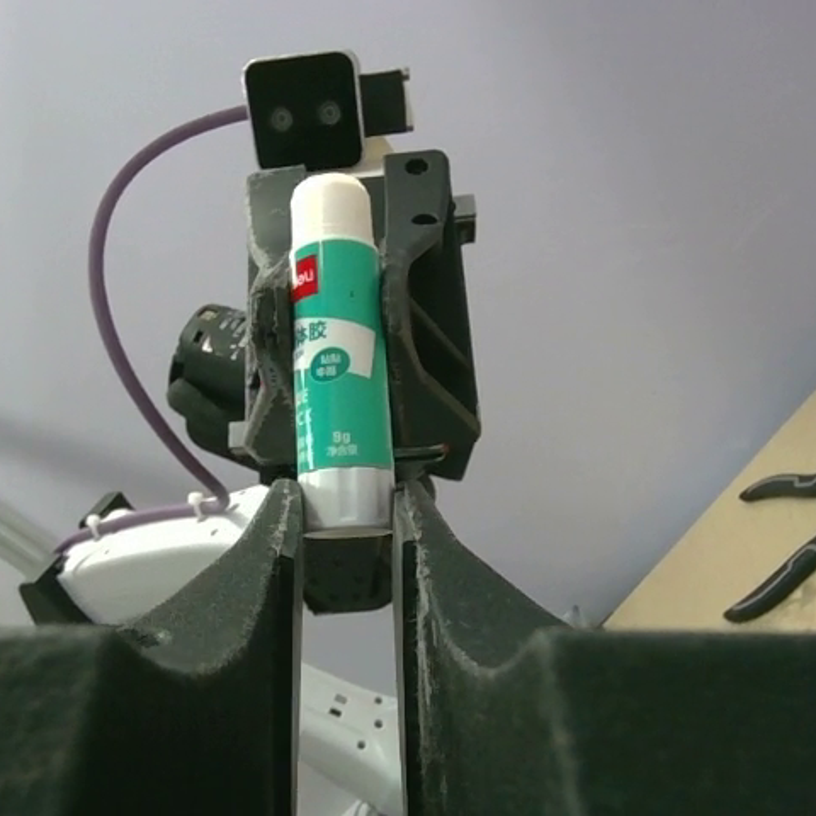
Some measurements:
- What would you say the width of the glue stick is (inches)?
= 0.7
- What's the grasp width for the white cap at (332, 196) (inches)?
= 0.7
